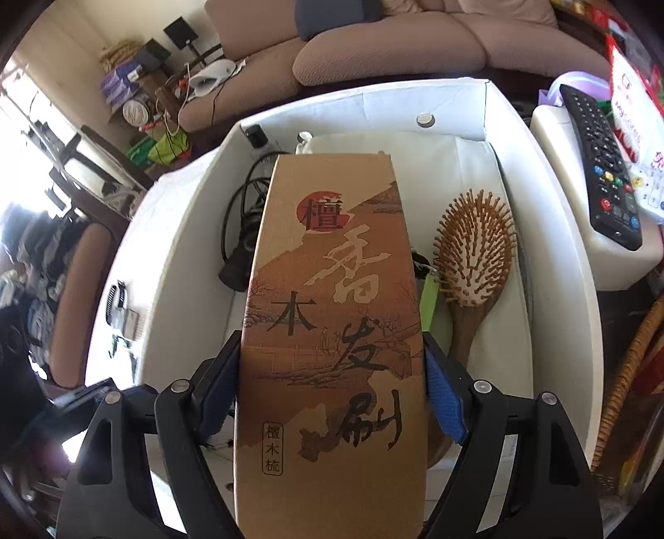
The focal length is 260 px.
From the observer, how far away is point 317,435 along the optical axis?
0.082 meters

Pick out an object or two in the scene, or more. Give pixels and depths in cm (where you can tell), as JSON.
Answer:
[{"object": "white bin", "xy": [581, 290]}, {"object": "hairbrush", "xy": [472, 256], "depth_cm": 16.6}, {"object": "brown box", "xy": [332, 315], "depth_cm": 10.8}]

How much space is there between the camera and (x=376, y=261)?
121mm

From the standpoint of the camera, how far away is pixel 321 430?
0.273 ft

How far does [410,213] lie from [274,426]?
0.647 feet

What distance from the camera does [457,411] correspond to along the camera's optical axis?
66 millimetres

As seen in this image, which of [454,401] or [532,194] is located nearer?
[454,401]

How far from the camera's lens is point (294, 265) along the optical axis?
4.69 inches

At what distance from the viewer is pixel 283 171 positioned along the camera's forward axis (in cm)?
15.1

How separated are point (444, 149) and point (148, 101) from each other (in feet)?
6.098

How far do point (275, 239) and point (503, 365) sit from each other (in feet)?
0.544

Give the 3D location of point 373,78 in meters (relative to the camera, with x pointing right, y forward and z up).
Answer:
(0.142, 0.652, 0.604)

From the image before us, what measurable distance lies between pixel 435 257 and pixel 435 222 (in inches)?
1.32

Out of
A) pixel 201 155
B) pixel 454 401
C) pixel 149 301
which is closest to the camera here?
pixel 454 401

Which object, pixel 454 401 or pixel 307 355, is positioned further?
pixel 307 355

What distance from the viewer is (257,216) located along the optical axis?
23.6 cm

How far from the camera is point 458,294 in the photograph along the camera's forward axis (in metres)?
0.164

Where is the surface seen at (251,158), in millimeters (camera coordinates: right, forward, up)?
(-99, 297, 139)
